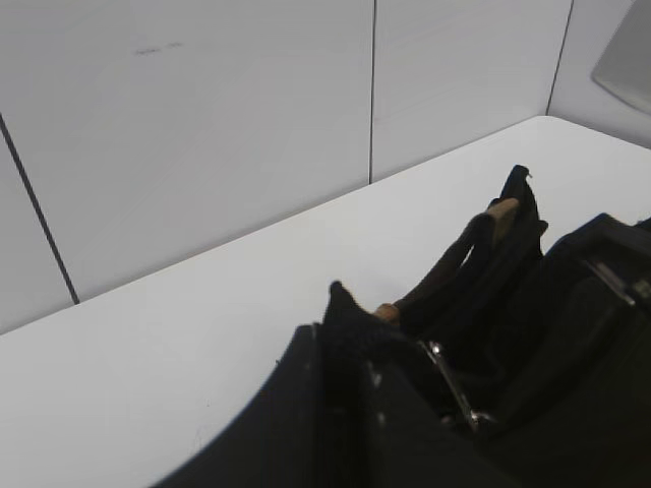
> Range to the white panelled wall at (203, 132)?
The camera is separated from the white panelled wall at (203, 132) by 476 mm.
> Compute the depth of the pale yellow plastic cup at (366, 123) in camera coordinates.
I don't see the pale yellow plastic cup anywhere in the frame.
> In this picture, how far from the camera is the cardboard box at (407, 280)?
I can't tell, because I don't see any cardboard box.
